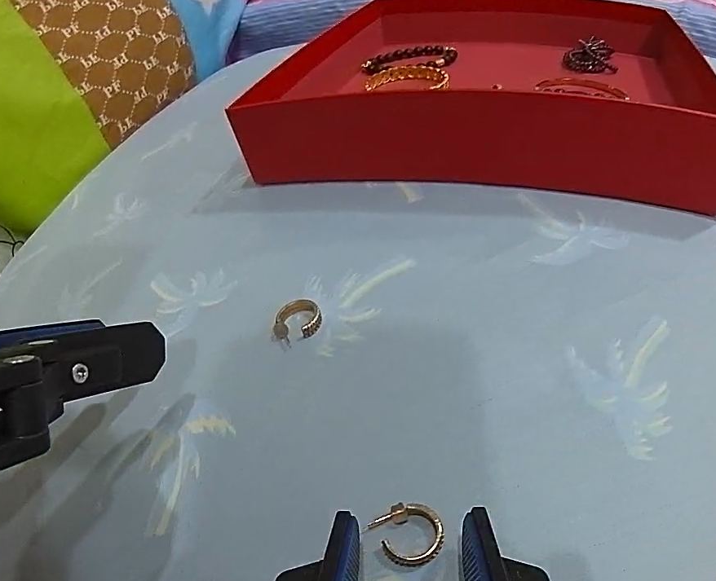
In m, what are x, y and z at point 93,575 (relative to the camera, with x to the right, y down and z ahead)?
(-0.094, 0.090, 0.135)

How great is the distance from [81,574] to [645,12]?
19.20 inches

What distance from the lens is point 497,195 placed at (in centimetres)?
22.2

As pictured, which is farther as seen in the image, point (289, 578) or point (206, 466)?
point (206, 466)

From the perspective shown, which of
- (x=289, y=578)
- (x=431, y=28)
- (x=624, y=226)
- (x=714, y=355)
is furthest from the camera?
(x=431, y=28)

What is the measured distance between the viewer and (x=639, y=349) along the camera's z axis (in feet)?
0.494

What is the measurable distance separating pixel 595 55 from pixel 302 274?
0.940ft

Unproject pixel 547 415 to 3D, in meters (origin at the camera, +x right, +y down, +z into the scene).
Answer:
(0.057, 0.037, 0.142)

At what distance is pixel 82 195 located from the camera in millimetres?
352

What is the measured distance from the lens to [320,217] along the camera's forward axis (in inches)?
9.46

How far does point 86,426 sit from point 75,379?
0.262ft

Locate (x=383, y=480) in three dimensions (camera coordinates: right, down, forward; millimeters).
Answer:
(7, 55, 140)

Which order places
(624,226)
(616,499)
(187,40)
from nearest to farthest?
1. (616,499)
2. (624,226)
3. (187,40)

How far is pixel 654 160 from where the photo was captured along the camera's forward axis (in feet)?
0.603

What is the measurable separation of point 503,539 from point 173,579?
0.101 m

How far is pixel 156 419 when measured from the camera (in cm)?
17.7

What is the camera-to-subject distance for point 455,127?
0.694 ft

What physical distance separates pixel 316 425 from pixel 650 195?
0.172 meters

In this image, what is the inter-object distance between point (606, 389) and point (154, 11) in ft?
1.691

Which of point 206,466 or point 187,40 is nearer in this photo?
point 206,466

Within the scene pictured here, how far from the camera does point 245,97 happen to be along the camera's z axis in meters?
0.255

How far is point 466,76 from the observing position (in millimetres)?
337

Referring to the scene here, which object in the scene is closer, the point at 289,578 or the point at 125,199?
the point at 289,578
